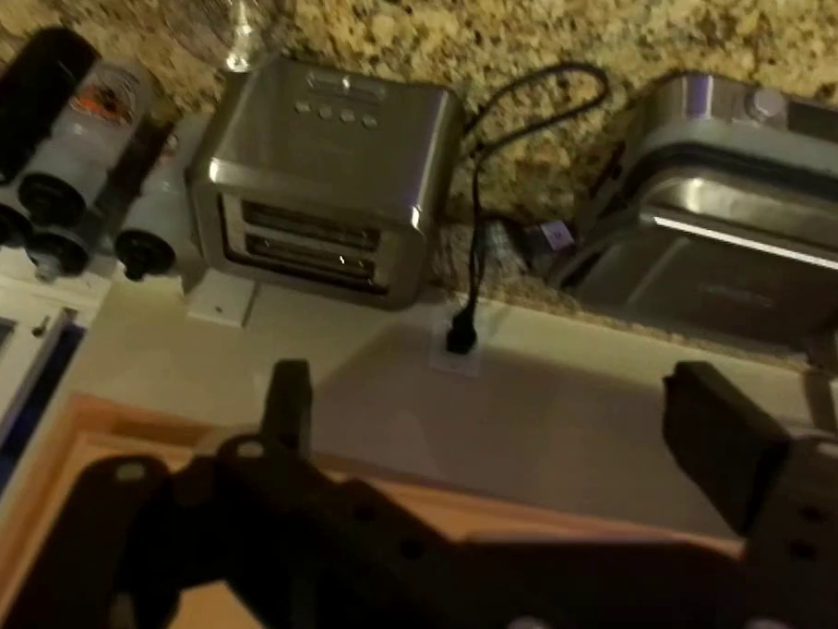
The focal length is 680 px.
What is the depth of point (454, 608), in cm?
7.3
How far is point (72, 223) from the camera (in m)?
0.736
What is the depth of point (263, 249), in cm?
75.3
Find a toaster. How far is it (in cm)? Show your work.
Pixel: (322, 164)
Opposite edges: (198, 149), (442, 204)
Size in the image = sqrt((442 - 198)^2 + (204 - 149)^2) = 250 px
True size: about 24.8 cm
Distance from the camera = focal length * true size / size in the image = 680 * 24.8 / 250 = 67.5 cm
